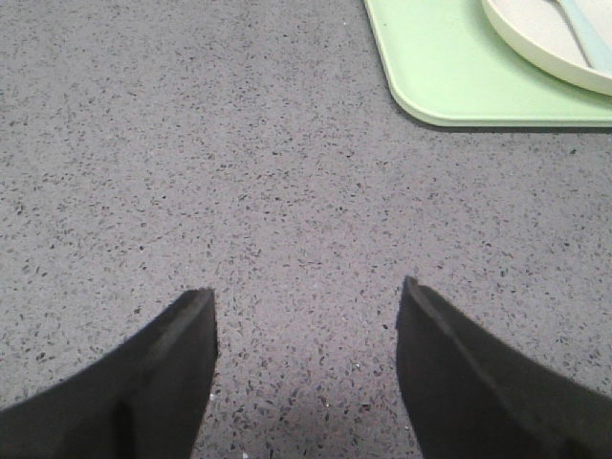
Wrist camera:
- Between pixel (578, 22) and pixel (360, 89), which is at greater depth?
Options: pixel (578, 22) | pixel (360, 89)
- pixel (578, 22)
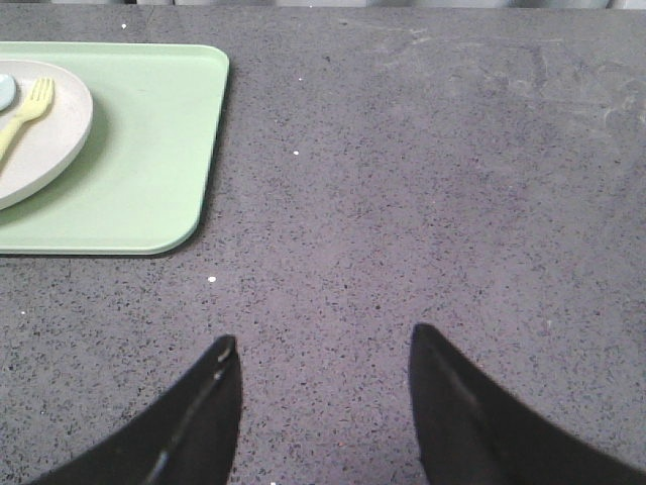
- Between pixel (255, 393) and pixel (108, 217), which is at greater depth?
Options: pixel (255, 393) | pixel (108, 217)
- pixel (108, 217)
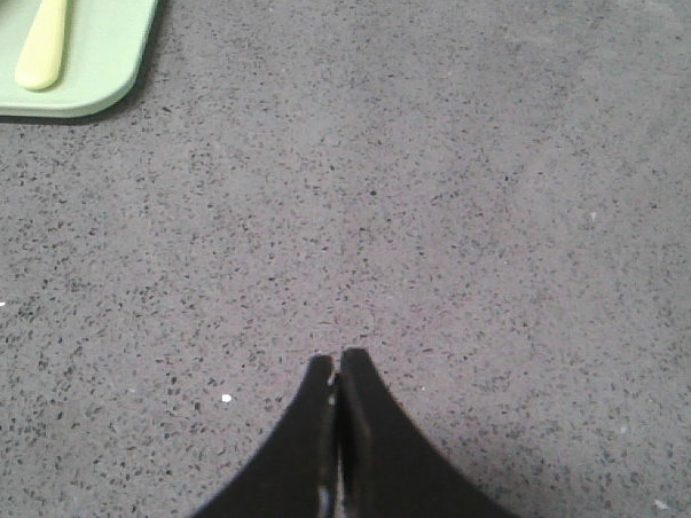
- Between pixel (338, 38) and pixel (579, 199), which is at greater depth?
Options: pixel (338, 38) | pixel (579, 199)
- pixel (338, 38)
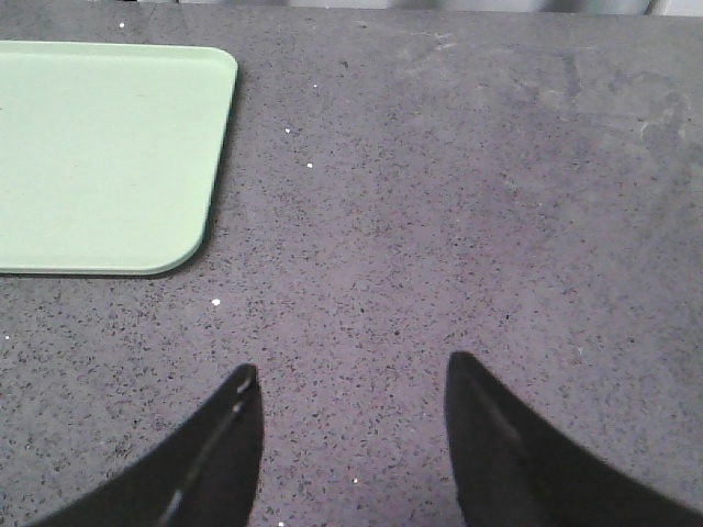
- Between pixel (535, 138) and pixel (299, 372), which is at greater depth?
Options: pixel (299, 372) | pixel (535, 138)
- pixel (535, 138)
